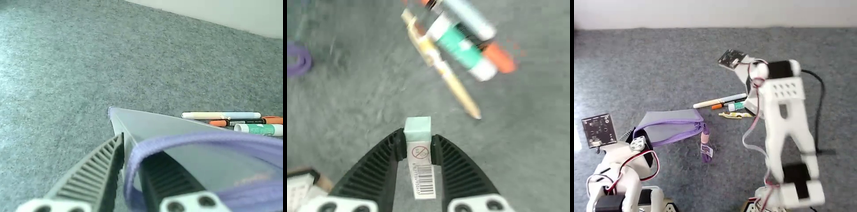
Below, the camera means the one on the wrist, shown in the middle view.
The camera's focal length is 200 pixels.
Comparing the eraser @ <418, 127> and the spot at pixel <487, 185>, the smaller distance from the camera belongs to the spot at pixel <487, 185>.
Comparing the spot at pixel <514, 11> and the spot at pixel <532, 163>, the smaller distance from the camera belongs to the spot at pixel <514, 11>.
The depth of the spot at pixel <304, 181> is 24.9 cm.
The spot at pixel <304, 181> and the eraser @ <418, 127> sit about 21.1 cm from each other.
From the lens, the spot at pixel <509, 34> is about 22.0 cm away.
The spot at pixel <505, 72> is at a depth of 22.6 cm.
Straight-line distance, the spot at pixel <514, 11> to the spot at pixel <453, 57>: 7.9 cm.
